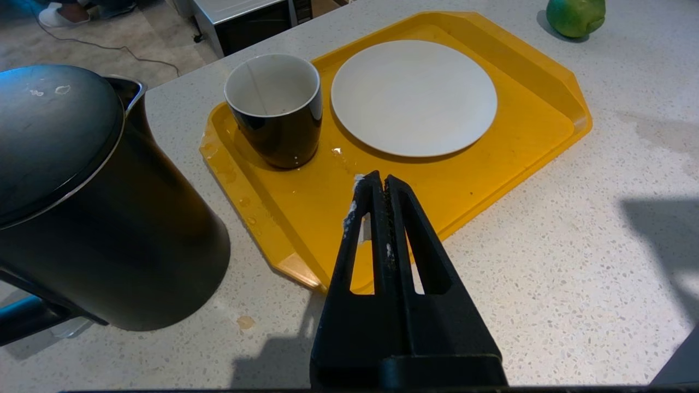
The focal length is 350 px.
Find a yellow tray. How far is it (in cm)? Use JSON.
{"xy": [491, 180], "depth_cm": 39.3}
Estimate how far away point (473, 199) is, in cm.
38.2
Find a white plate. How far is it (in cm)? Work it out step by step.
Position in the image: (414, 97)
Opposite edges: (330, 98), (497, 98)
Size in the image = 497 - 330 = 167 px
True size ≈ 20.7 cm
Depth = focal length * true size / size in the image = 350 * 20.7 / 167 = 43.4 cm
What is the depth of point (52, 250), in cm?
19.5
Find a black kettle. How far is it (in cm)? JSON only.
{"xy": [92, 202], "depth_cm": 19.2}
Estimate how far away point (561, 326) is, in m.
0.314
